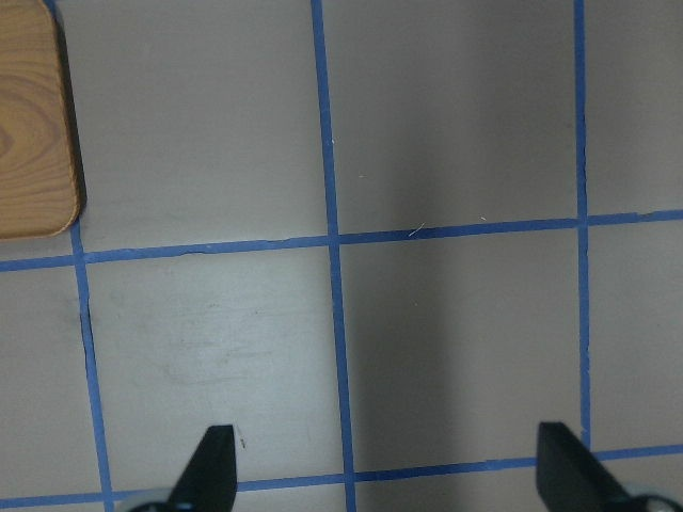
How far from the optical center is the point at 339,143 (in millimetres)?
464

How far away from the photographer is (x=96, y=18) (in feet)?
1.47

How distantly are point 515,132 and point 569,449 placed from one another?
0.39 m

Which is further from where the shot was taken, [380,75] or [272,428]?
[272,428]

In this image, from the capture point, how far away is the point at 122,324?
0.47 meters

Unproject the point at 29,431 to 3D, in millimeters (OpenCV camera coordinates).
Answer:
(-312, 174, 483)

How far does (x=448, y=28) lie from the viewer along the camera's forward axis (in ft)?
1.50

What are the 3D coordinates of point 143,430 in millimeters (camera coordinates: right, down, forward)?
(-200, 173, 486)

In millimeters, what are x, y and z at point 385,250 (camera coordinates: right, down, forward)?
(38, -5, 475)

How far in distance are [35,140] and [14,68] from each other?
0.07 meters

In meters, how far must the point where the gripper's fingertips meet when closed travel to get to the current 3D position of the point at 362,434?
0.35

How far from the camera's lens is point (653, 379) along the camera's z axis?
0.49 m

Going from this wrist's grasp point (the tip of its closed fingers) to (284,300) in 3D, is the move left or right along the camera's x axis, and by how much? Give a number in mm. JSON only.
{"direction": "left", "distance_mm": 72}

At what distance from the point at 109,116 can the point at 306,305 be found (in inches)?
10.02

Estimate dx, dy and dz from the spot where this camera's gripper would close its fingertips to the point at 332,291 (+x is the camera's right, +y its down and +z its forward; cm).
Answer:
(-2.5, -2.3, 31.7)

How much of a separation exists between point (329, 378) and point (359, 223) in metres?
0.15

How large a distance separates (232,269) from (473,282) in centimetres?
23.3

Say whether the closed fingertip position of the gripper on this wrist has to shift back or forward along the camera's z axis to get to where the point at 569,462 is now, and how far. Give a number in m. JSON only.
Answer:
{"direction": "back", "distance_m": 0.037}

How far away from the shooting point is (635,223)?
0.48m

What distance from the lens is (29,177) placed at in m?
0.46

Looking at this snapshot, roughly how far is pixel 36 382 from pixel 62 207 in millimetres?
173

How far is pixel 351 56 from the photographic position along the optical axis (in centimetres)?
45.7

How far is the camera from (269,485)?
49.4 centimetres
